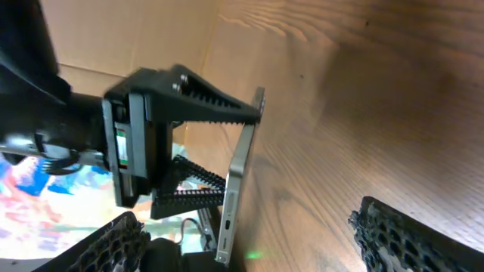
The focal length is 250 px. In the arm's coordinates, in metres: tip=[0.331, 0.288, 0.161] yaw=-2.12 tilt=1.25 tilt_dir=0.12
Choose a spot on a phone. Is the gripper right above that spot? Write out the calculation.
Phone: at (241, 174)
Spot straight below the gripper: (455, 233)
Error right in the image ≈ -0.026 m
Error up in the image ≈ 0.027 m
Image right, in the arm's axes = (cos(yaw), sin(yaw)) = (cos(-2.12), sin(-2.12)) = (-0.522, -0.853)
Image up, in the arm's axes = (-sin(yaw), cos(yaw)) = (0.853, -0.522)
Move = error right · image right + error up · image up = -0.026 · (-0.522, -0.853) + 0.027 · (0.853, -0.522) = (0.037, 0.008) m
Goal = tip + move = (0.331, 0.288) + (0.037, 0.008) = (0.368, 0.296) m
Distance to move = √(0.037² + 0.008²) = 0.038 m
Lined up (within 0.02 m)? 0.038 ≥ 0.02, so no
